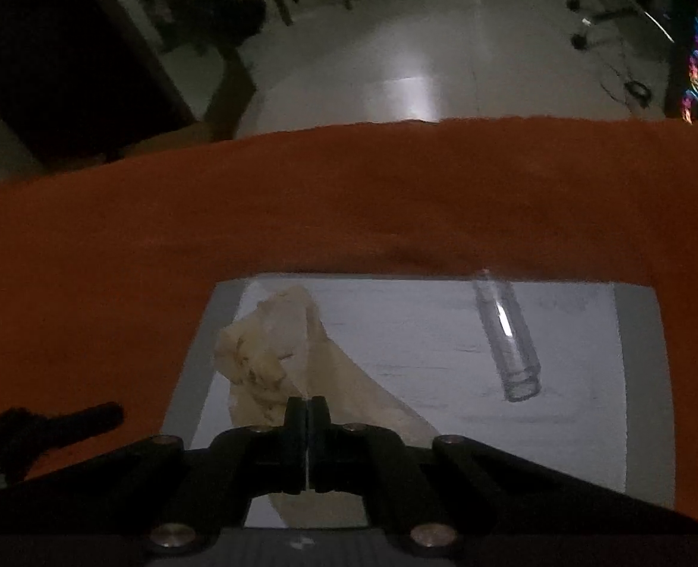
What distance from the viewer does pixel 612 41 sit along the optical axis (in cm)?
118.3

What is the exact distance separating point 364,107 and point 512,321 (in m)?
1.127

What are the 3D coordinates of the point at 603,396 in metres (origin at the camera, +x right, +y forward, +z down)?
(0.191, 0.284, 0.080)

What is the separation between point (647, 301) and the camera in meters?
0.311

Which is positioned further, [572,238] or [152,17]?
[152,17]

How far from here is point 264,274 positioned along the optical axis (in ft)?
1.434

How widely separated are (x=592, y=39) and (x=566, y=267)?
4.543 feet

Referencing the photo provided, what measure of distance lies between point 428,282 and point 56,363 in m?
0.443

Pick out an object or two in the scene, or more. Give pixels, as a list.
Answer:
- cream plastic bag (270,361)

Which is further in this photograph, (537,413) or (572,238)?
(572,238)

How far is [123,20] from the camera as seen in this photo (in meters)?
0.812

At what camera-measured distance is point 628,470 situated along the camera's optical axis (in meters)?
0.249

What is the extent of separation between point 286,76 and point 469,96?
74.7cm

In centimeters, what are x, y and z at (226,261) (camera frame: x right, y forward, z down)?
(-13.1, 46.4, -2.4)

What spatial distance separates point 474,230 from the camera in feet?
1.302

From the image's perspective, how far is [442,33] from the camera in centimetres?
146.1

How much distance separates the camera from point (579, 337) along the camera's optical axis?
31.4 centimetres
